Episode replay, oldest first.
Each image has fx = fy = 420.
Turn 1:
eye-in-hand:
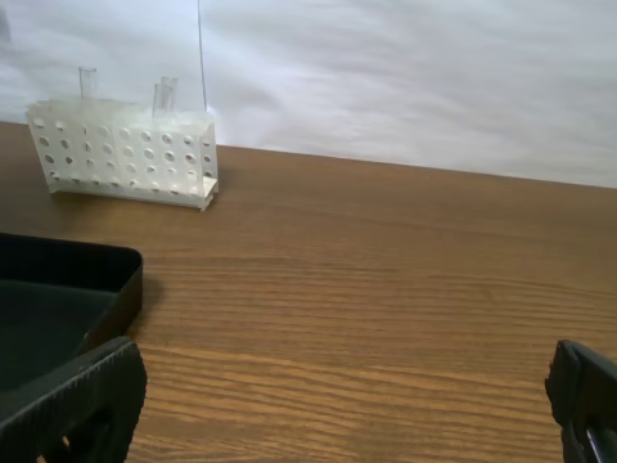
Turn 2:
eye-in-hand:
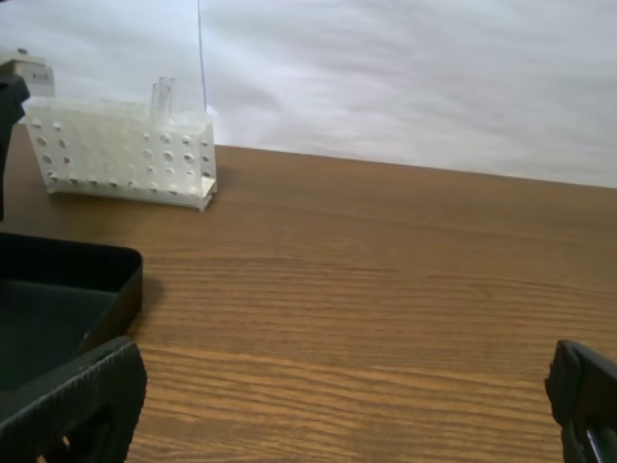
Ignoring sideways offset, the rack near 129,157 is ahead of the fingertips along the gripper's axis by fourteen inches.
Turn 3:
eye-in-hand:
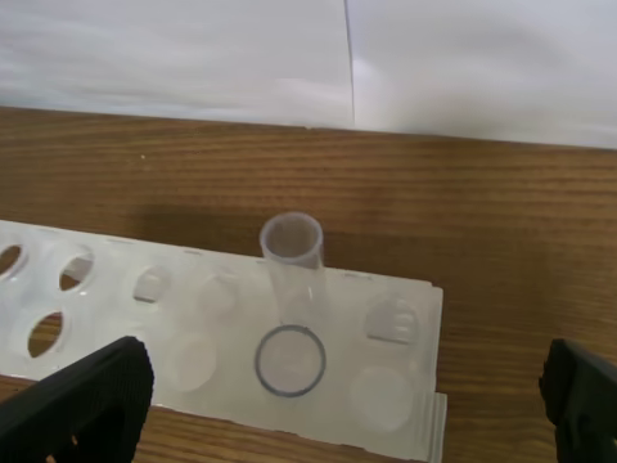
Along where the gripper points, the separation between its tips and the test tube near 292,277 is two inches.
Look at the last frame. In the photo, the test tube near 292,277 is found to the left of the gripper.
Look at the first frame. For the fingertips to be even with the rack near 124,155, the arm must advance fourteen inches.
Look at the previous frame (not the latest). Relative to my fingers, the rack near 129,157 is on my left.
